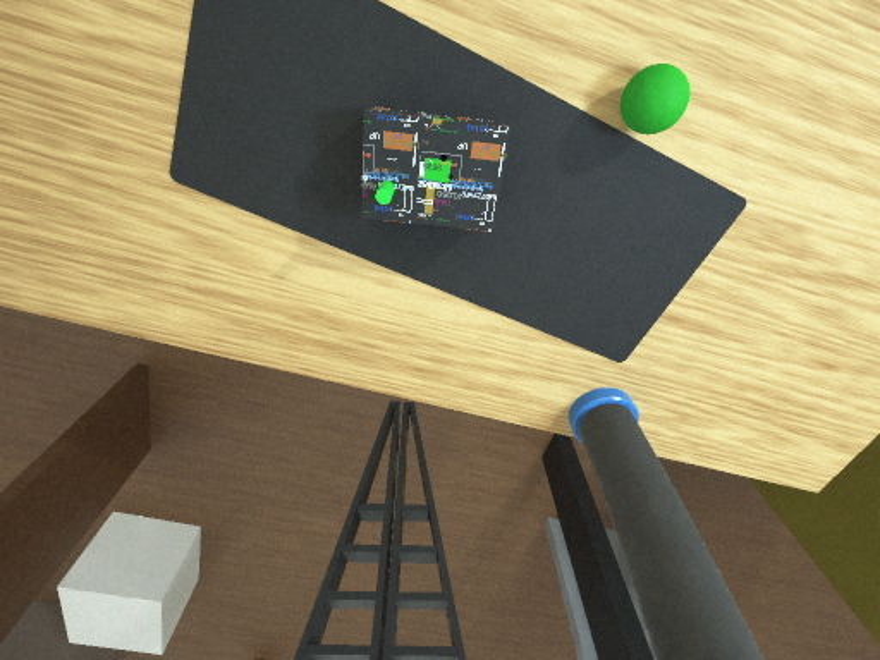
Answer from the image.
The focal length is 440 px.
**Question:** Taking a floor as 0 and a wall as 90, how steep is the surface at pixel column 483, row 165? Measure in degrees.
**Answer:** 0

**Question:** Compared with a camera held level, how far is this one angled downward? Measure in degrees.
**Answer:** 60

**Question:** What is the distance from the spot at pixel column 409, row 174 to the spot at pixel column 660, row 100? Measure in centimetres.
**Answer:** 22

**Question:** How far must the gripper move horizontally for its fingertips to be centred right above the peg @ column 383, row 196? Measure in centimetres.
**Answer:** 4

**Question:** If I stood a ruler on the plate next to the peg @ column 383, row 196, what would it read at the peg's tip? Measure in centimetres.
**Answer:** 3

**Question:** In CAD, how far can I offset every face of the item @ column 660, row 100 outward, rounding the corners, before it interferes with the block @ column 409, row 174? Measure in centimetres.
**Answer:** 11

